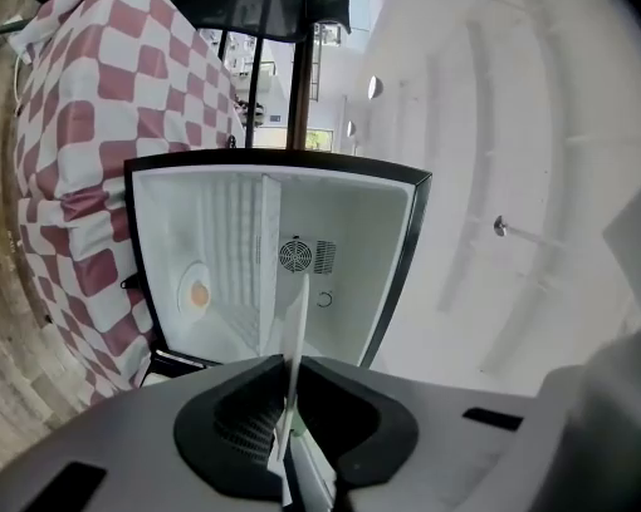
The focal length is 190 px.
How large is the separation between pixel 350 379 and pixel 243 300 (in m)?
0.48

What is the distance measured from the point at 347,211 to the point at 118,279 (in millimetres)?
481

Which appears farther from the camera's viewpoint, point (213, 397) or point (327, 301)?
point (327, 301)

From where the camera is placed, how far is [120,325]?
214 mm

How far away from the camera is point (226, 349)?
0.34 m

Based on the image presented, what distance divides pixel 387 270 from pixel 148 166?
1.246 feet

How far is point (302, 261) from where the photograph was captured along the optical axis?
1.506 feet

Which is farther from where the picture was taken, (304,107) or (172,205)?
(304,107)

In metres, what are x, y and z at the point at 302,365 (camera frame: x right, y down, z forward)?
(-0.009, 0.060, 0.094)

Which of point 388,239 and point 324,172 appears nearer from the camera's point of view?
point 324,172

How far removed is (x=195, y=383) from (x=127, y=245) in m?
0.34

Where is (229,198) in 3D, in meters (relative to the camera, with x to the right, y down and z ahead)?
(-0.212, -0.139, 0.407)

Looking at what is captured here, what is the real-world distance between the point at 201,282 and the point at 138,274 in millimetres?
160

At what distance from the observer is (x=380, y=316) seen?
0.29 meters

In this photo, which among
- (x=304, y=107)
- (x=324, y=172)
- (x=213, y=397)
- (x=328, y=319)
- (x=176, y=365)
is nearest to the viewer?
(x=213, y=397)

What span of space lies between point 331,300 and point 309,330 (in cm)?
10.3

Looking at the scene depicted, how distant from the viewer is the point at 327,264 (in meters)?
0.47

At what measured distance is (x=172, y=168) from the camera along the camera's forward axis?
20.1 centimetres

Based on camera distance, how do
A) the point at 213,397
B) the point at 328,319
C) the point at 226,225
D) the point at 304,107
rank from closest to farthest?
1. the point at 213,397
2. the point at 226,225
3. the point at 328,319
4. the point at 304,107

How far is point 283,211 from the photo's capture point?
42.6cm

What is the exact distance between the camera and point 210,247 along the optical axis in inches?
17.34

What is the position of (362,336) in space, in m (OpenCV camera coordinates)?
(0.078, 0.143, 0.322)

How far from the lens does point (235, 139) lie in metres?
0.64
